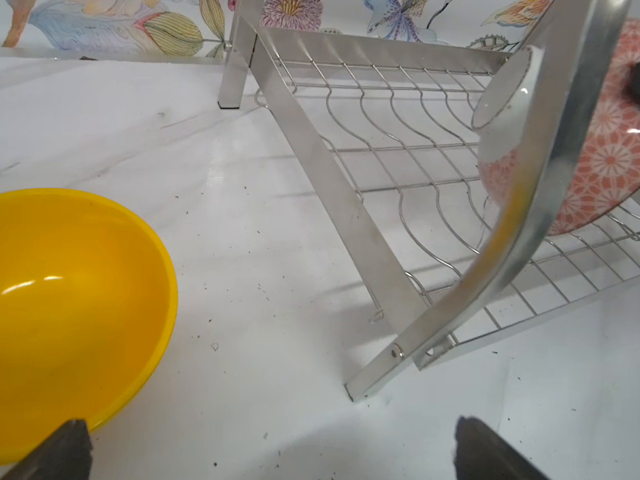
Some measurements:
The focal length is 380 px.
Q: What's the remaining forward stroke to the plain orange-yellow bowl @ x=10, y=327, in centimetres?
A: 8.5
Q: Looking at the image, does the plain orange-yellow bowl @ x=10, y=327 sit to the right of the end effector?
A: no
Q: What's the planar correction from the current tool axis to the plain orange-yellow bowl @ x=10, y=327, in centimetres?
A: 12.6 to the left, 3.5 down
